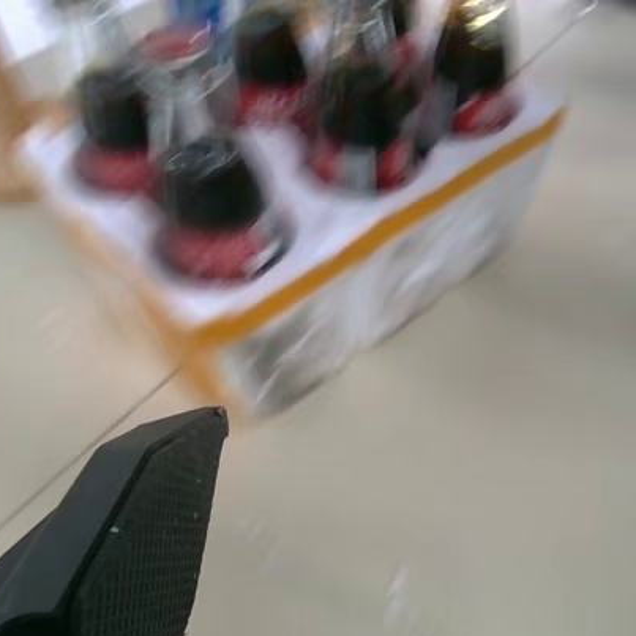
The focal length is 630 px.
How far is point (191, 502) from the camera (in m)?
0.09
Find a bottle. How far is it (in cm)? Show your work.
Pixel: (360, 150)
Opposite edges: (319, 96), (406, 96)
Span in the image = 406 - 319 = 87 px
True span: about 4.1 cm
Distance = focal length * true span / span in the image = 630 * 4.1 / 87 = 29.7 cm
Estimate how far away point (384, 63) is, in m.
0.28
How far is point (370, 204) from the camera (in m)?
0.30
